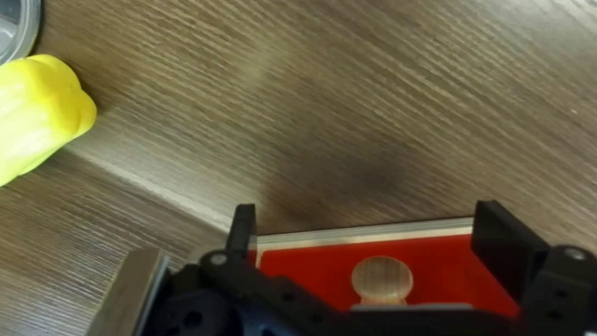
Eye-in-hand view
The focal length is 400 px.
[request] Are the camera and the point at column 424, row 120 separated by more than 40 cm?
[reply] no
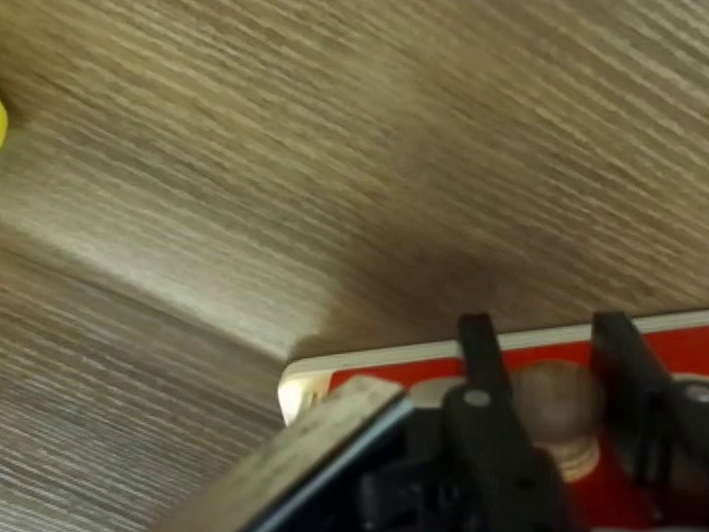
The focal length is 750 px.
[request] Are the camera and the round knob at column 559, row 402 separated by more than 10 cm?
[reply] yes
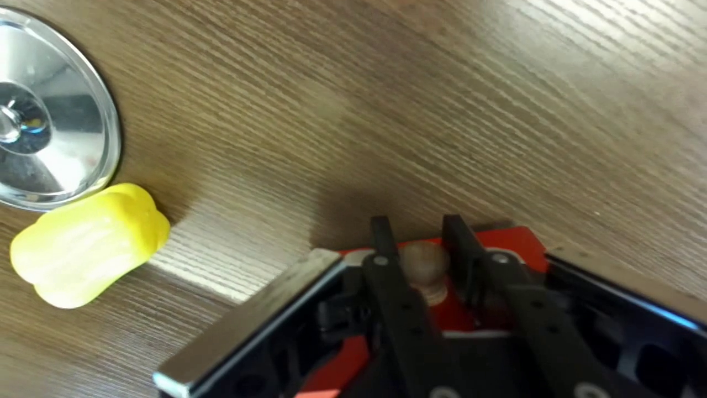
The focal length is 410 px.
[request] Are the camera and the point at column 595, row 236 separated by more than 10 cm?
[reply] yes
